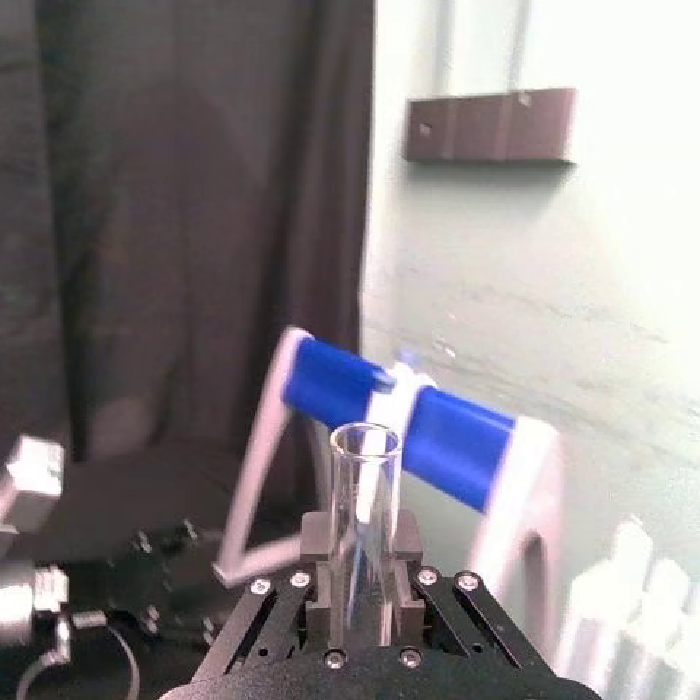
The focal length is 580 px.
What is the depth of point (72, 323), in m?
0.786
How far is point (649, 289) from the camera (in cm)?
68.0
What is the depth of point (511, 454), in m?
0.384
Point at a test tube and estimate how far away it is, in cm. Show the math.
Location: (365, 448)
Edges: (331, 535), (393, 535)
Size in the image = 393 - 331 = 62 px
Physical size ~ 1.5 cm
Depth = focal length * physical size / size in the image = 580 * 1.5 / 62 = 14.0 cm
